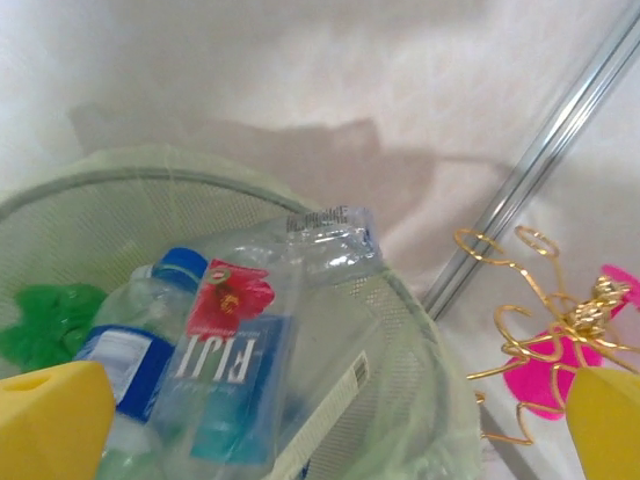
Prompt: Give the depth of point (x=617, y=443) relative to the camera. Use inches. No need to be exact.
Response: About 3 in.

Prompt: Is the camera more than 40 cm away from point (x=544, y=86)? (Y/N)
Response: Y.

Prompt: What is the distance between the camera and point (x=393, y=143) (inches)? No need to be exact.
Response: About 19 in.

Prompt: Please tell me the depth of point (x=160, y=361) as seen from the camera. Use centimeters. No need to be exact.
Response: About 22 cm.

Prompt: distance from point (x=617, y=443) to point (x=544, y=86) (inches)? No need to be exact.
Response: About 22 in.

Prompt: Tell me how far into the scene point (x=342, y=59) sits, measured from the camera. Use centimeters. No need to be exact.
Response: About 40 cm.

